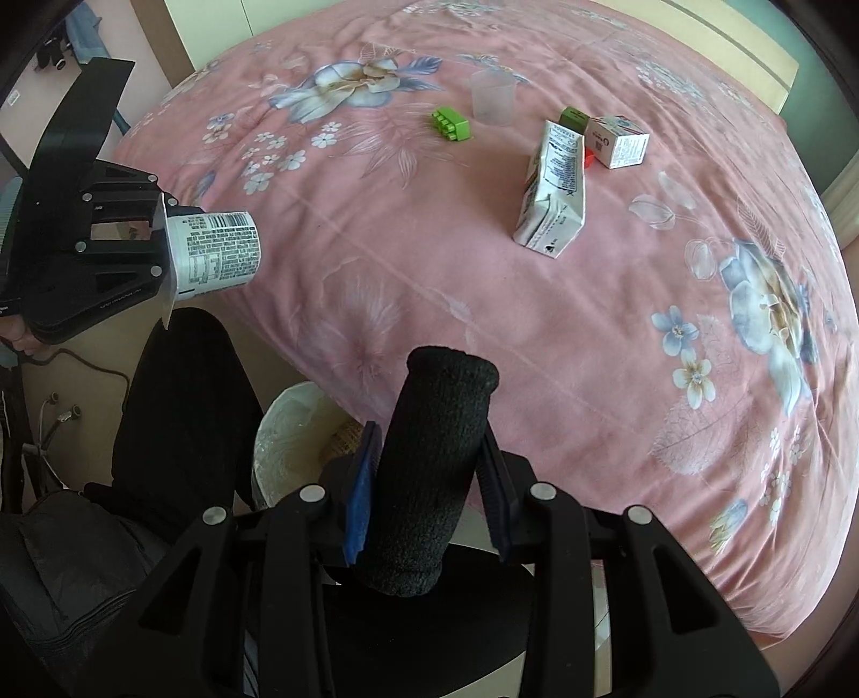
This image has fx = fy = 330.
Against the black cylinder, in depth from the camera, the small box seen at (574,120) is farther.
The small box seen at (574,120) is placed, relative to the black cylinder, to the right in this shot.
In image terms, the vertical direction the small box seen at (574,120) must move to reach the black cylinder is down.
